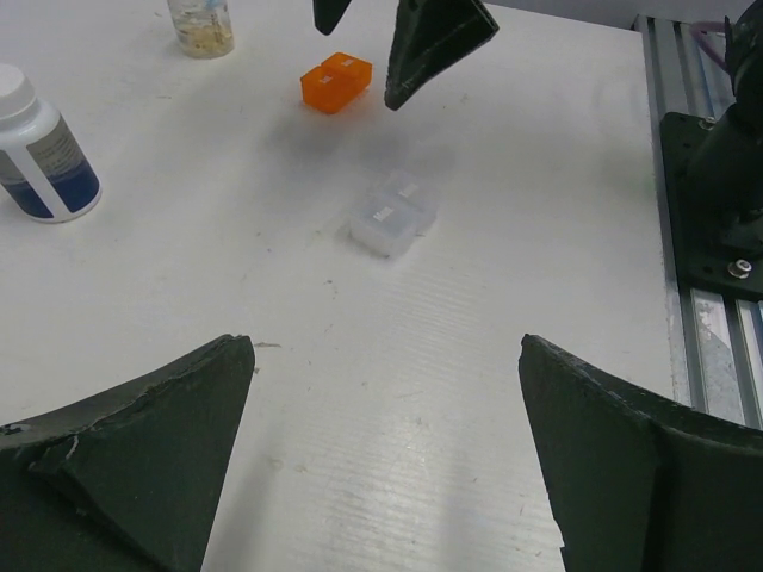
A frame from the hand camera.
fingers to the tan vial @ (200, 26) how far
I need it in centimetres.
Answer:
About 40.1 centimetres.
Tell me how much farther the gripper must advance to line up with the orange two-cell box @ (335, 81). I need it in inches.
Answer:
12.0 inches in the pointing direction.
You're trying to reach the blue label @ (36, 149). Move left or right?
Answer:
I'd say left.
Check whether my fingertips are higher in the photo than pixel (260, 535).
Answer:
Yep.
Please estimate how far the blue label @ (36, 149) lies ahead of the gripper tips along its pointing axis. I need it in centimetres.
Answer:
15.3 centimetres in the pointing direction.
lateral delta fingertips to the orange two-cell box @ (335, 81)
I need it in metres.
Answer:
Something like 0.043 metres to the left.
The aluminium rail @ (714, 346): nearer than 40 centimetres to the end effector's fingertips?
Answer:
yep
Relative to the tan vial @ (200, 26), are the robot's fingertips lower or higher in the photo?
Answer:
In the photo, the robot's fingertips appear lower than the tan vial @ (200, 26).
